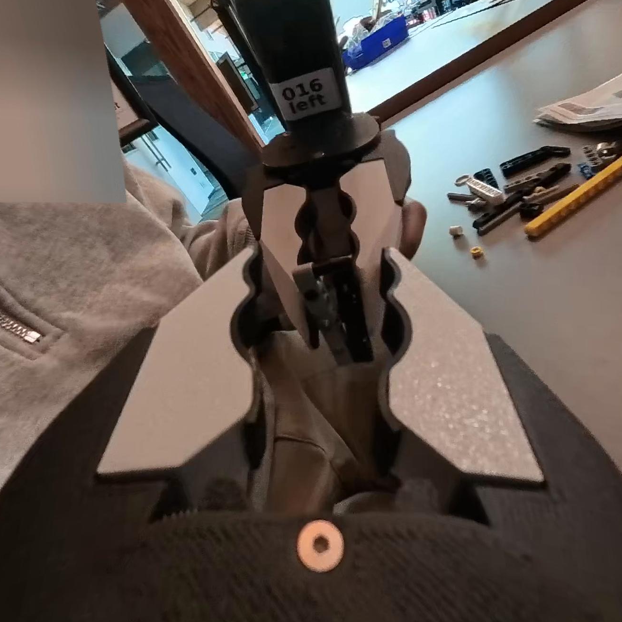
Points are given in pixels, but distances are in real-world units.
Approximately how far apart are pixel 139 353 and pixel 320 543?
5.6 centimetres

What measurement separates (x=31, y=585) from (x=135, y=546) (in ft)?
0.047

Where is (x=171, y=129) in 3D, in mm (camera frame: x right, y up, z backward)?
(-387, 513, -1045)

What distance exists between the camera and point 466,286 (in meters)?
0.251

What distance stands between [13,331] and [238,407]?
0.629 feet

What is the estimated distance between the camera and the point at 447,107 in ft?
1.946

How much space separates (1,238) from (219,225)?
0.567 feet

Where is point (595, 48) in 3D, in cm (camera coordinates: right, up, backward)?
(36.5, 33.7, -45.0)

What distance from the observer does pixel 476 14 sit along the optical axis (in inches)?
42.40

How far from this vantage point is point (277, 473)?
0.245m

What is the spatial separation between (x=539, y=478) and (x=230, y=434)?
0.052 metres

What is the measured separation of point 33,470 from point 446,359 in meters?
0.079

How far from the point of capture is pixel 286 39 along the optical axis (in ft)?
0.615

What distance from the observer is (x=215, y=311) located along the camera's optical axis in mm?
99

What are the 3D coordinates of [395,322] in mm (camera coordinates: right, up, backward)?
(23, -3, -102)

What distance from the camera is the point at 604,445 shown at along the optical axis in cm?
14.5

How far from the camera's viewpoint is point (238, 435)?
2.82 inches

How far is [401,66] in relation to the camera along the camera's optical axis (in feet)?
3.573
